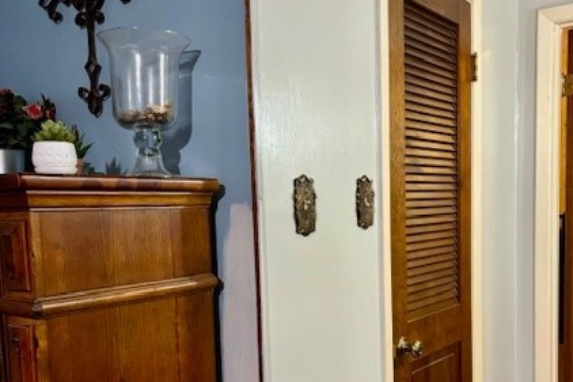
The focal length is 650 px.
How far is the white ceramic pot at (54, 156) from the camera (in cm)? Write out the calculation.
Opposite edges: (31, 158), (77, 158)
True span ≈ 9.8 cm
Span in the image = 77 - 31 = 46 px
Distance from the camera = focal length · true span / span in the image = 650 · 9.8 / 46 = 138.5 cm
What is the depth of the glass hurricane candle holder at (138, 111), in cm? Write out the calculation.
Opposite edges: (146, 28), (133, 173)
True span ≈ 32.3 cm
Span in the image = √((146 - 133)² + (173 - 28)²) = 146 px
Distance from the camera = focal length · true span / span in the image = 650 · 32.3 / 146 = 143.8 cm
